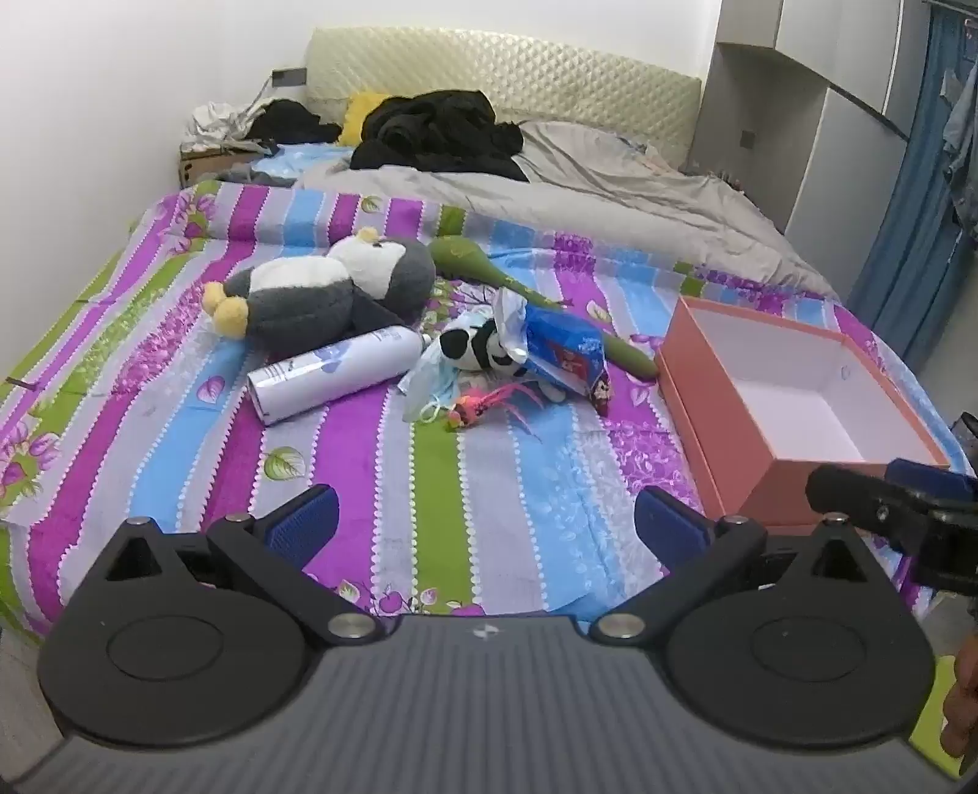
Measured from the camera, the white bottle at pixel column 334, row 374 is 474 mm away.
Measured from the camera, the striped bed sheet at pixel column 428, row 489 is 415 mm away.
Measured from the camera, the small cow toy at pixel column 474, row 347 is 521 mm away.
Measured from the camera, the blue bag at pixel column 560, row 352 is 506 mm away.
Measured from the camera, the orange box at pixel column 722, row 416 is 421 mm away.
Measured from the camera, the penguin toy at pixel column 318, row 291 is 506 mm away.
